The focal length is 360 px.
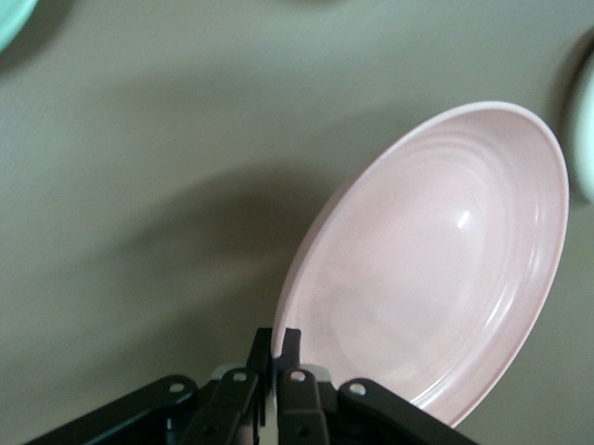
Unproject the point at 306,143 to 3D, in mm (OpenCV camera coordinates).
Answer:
(5, -58, 251)

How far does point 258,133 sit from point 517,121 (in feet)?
0.48

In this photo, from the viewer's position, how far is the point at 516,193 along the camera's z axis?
0.21 metres

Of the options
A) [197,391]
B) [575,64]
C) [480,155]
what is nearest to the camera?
[197,391]

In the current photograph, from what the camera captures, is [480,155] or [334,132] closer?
[480,155]

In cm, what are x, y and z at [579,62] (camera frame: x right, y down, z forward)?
(27.5, -16.2, 35.2)

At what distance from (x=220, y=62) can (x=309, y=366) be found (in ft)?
0.58

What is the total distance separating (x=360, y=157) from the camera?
0.895 ft

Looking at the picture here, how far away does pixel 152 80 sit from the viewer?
20.2 cm

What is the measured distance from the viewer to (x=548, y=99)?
348 millimetres

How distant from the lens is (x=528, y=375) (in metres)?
0.46

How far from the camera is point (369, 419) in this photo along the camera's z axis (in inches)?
3.92

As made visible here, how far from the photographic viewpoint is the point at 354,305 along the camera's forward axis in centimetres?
19.1

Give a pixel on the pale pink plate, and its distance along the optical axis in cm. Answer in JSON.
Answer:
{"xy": [435, 270], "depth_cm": 20.8}

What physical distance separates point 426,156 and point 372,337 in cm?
10.3

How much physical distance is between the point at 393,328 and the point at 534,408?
429 mm

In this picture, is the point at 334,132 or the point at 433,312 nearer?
the point at 433,312

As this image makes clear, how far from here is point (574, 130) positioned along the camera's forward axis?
346 mm
